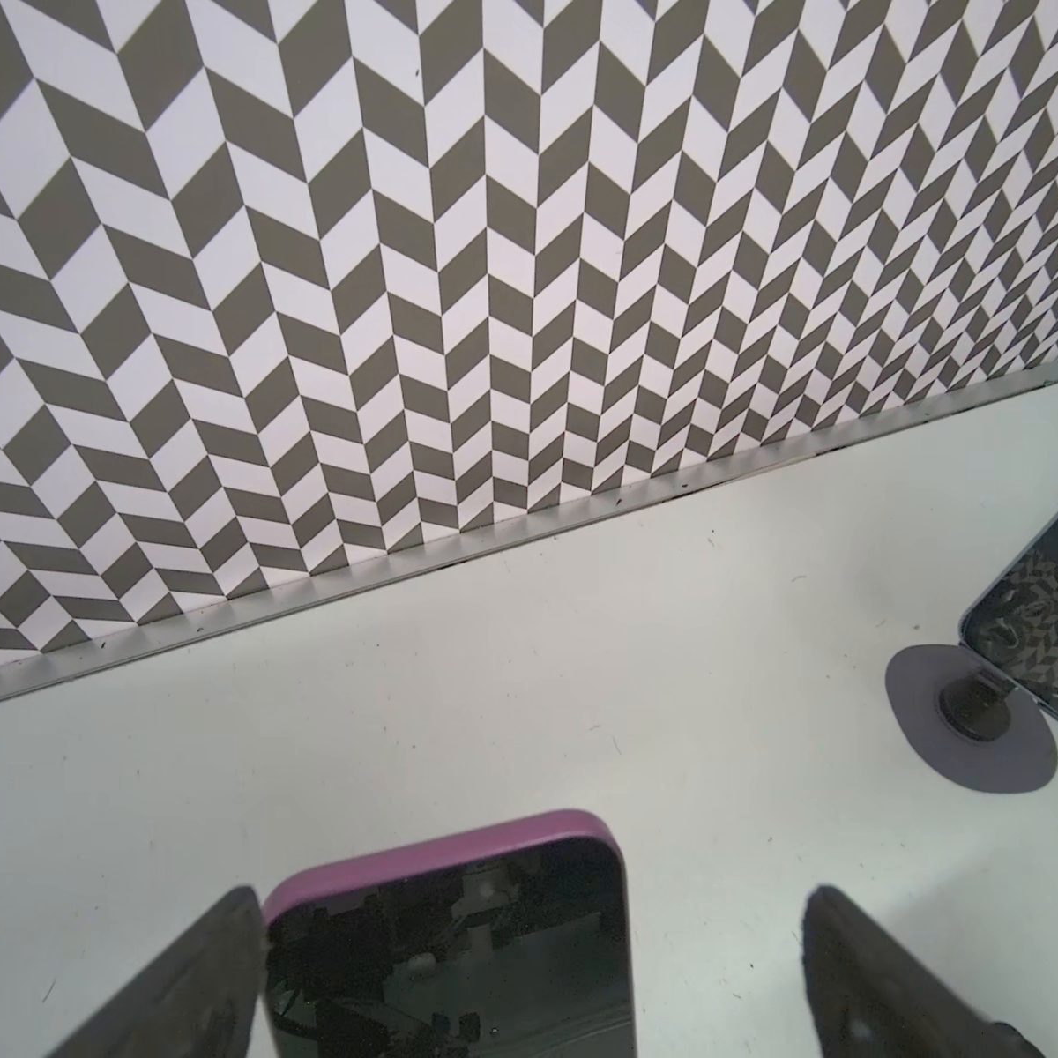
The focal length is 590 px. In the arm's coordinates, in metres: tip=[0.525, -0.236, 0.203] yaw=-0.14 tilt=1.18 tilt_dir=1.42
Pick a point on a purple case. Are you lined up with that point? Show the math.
Purple case: pixel (450, 944)
Spot straight below the gripper: (514, 968)
Error right in the image ≈ -0.013 m
Error up in the image ≈ 0.003 m
Image right, in the arm's axes = (cos(yaw), sin(yaw)) = (cos(-0.14), sin(-0.14)) = (0.990, -0.140)
Image up, in the arm's axes = (-sin(yaw), cos(yaw)) = (0.140, 0.990)
Move = error right × image right + error up × image up = -0.013 × (0.990, -0.140) + 0.003 × (0.140, 0.990) = (-0.012, 0.005) m
Goal = tip + move = (0.525, -0.236) + (-0.012, 0.005) = (0.513, -0.231) m
Length of the move = √((-0.012)² + 0.005²) = 0.013 m
Lined up (within 0.02 m)? 0.013 < 0.02, so yes
